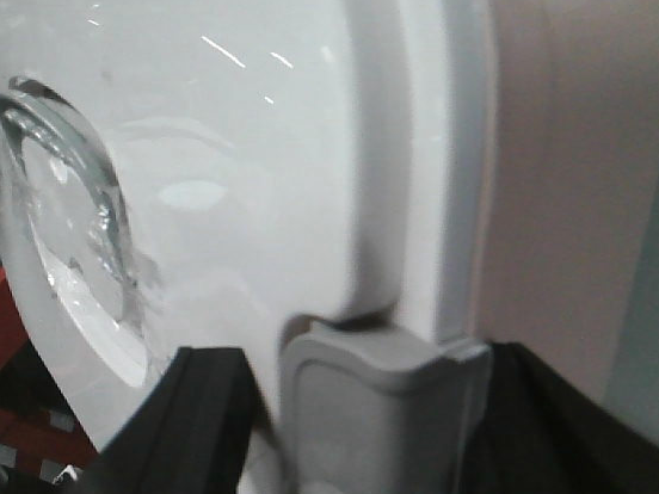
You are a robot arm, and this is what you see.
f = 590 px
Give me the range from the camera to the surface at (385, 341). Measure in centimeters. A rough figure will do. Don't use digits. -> nine centimetres
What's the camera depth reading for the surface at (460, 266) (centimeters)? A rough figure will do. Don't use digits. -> nine centimetres
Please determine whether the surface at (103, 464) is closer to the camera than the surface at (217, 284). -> yes
